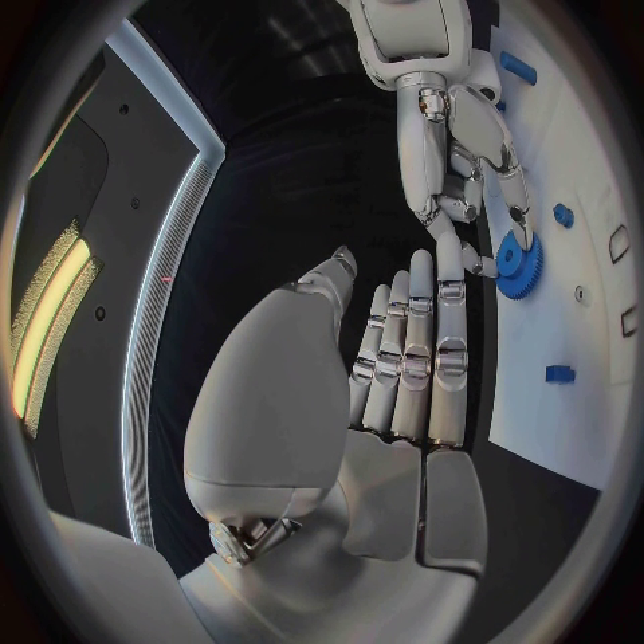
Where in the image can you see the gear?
(515, 259)

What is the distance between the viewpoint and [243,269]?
2.543 feet

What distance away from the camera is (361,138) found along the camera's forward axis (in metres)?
0.689

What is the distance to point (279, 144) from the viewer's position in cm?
89.6

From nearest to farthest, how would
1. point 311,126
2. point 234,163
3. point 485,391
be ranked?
point 485,391
point 311,126
point 234,163

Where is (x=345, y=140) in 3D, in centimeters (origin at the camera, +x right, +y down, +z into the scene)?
(9.9, -71.6, 71.8)

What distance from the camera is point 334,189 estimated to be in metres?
0.676

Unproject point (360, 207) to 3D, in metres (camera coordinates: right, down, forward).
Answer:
(0.130, -0.344, 0.620)

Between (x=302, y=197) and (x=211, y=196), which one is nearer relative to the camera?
(x=302, y=197)

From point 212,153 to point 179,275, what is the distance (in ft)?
3.144

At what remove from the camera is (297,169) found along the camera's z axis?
0.782 meters

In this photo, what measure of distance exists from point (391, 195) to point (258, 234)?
0.594 meters

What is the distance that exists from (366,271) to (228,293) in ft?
2.061

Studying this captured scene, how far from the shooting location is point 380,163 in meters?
0.629

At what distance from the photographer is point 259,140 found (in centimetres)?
100.9

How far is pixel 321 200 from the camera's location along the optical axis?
688mm

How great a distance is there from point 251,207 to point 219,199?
0.425m

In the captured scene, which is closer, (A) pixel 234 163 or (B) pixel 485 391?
(B) pixel 485 391
